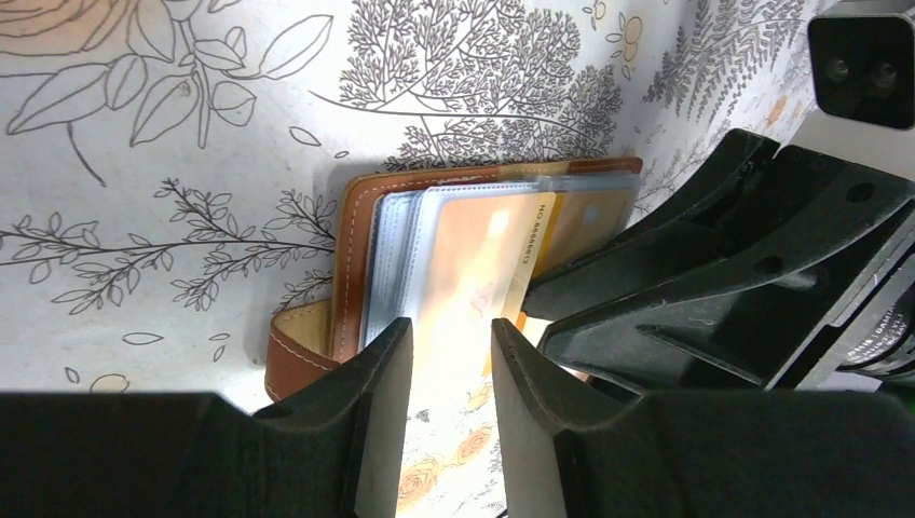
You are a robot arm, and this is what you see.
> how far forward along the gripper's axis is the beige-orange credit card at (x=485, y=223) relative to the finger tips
about 2.9 centimetres
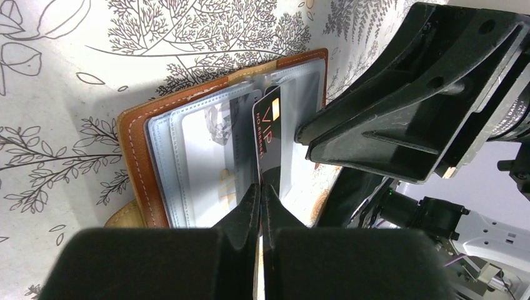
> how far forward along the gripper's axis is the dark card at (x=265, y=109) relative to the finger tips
about 3.4 centimetres
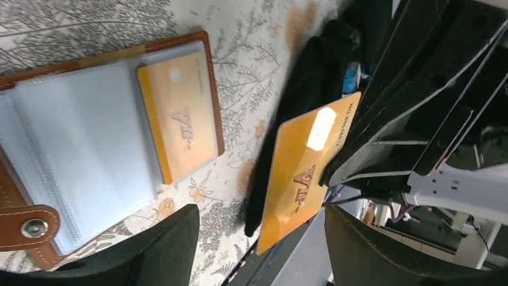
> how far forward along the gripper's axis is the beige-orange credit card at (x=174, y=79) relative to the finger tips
about 9.3 centimetres
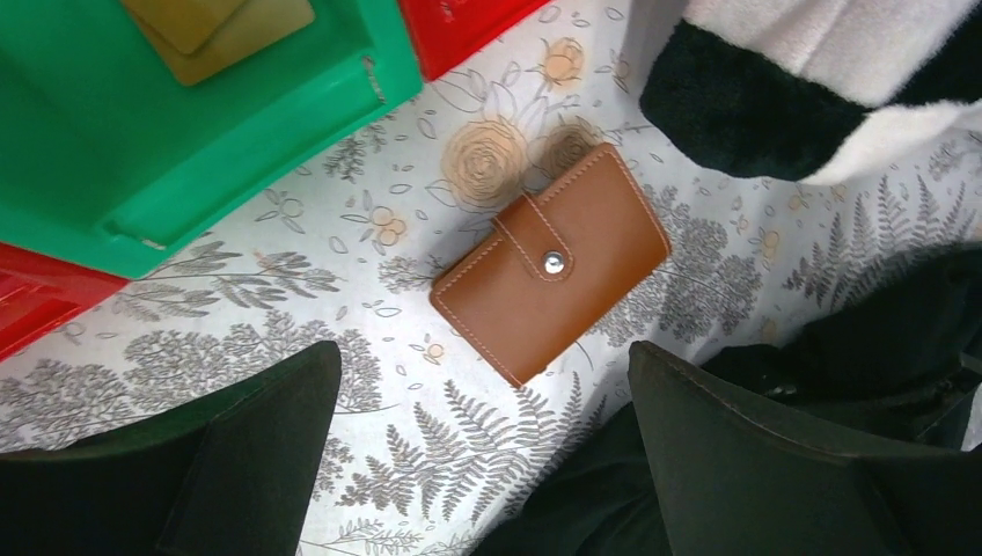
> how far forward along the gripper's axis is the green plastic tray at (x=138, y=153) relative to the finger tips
about 5.9 centimetres
